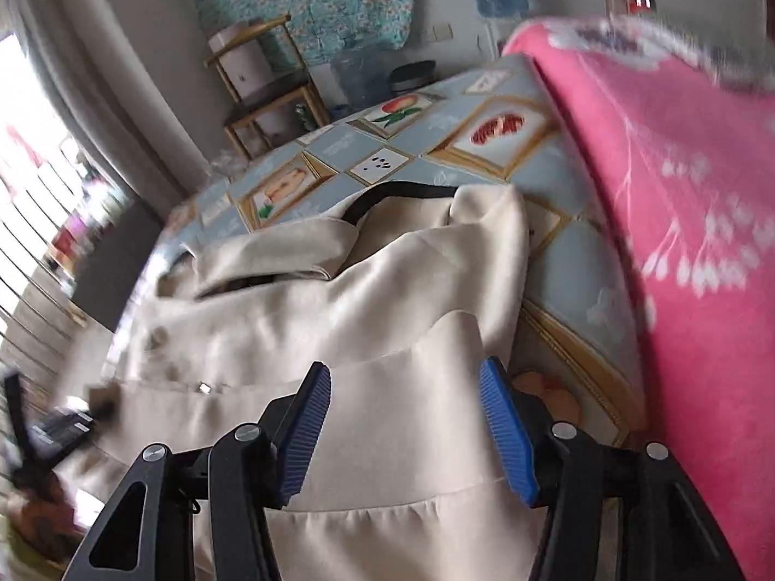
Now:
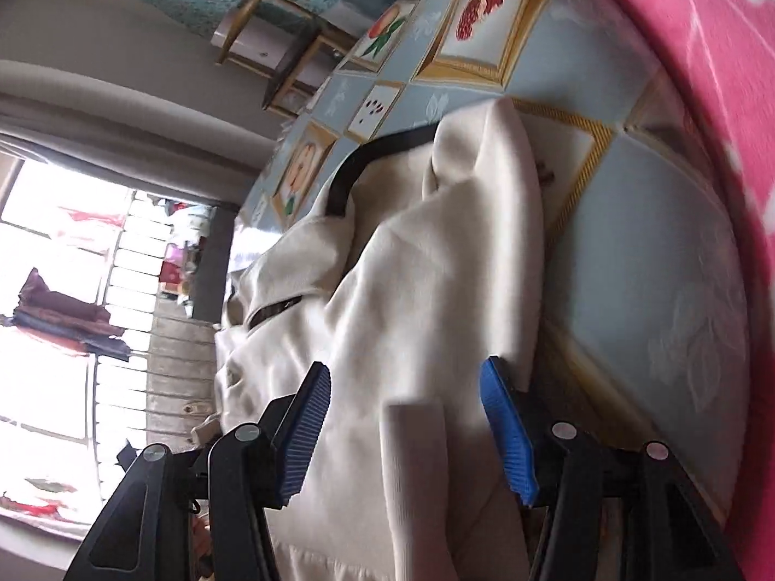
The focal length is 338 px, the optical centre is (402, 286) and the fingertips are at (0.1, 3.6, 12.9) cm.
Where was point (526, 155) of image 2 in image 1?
[525, 220]
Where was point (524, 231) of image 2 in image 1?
[519, 258]
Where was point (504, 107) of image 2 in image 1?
[517, 193]
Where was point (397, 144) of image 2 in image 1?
[415, 191]
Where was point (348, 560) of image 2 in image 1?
[327, 507]
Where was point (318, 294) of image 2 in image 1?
[315, 275]
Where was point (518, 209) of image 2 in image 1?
[516, 246]
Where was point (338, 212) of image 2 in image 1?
[352, 220]
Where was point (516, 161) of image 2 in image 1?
[519, 221]
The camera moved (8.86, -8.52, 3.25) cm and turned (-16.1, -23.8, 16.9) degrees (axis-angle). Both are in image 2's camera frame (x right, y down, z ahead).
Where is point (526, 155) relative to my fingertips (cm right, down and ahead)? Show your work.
Same point in image 1: (525, 220)
Lens distortion: large, but it has little effect on this depth
Corrected for the turn = (525, 220) rotated by (16.1, 23.8, -16.9) degrees = (702, -5)
Parallax in x = 702 − 526 = 176 px
Pixels from centre = 702 − 402 = 300 px
Depth = (focal length × move right − pixels from centre × move ahead) / parallax = (338 × 8.86 − 300 × 3.25) / 176 = (2994.68 − 975) / 176 = 2019.68 / 176 = 11.5 cm
Right of the camera ≈ 4.7 cm
Down from the camera ≈ -5.0 cm
Offset = (right, down, depth) − fingertips = (4.7, -5.0, 11.5) − (0.1, 3.6, 12.9) = (4.6, -8.6, -1.4) cm
Between the fingers? no
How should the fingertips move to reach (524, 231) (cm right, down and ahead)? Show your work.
Same point in image 1: (519, 258)
Lens distortion: small
Corrected for the turn = (519, 258) rotated by (16.1, 23.8, -16.9) degrees = (700, 59)
Parallax in x = 700 − 524 = 176 px
Pixels from centre = 700 − 402 = 298 px
Depth = (focal length × move right − pixels from centre × move ahead) / parallax = (338 × 8.86 − 298 × 3.25) / 176 = (2994.68 − 968.5) / 176 = 2026.18 / 176 = 11.5 cm
Right of the camera ≈ 4.4 cm
Down from the camera ≈ -2.0 cm
Offset = (right, down, depth) − fingertips = (4.4, -2.0, 11.5) − (0.1, 3.6, 12.9) = (4.3, -5.6, -1.4) cm
Between the fingers? no
